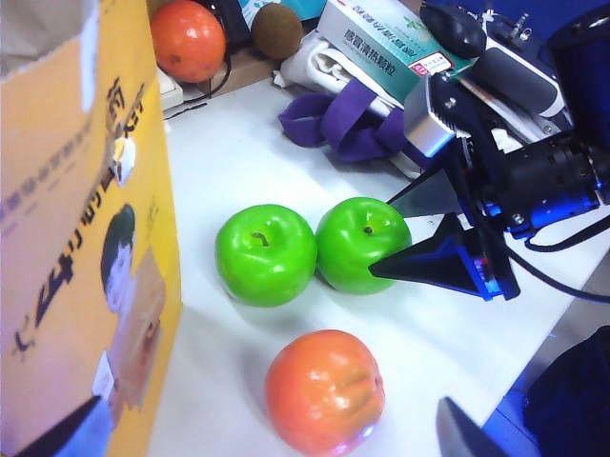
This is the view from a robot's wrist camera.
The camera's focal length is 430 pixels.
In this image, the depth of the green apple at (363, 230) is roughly 34.7 cm.
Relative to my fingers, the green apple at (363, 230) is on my right.
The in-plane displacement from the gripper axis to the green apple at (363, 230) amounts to 4.8 cm to the right and 9.0 cm down.
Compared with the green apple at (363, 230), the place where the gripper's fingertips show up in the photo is lower.
